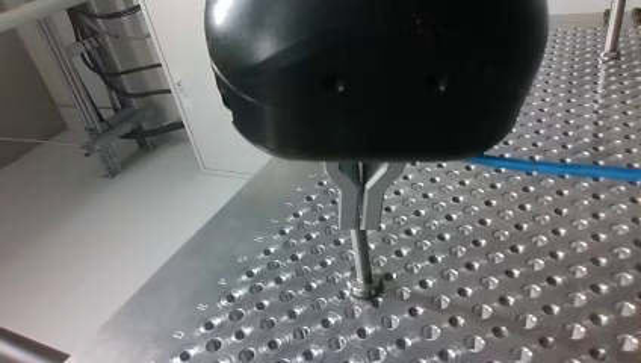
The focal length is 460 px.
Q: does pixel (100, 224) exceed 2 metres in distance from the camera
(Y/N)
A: N
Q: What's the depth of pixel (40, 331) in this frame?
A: 1.280 metres
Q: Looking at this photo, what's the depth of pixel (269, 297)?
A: 0.257 metres
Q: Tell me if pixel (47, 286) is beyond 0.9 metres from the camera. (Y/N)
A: Y
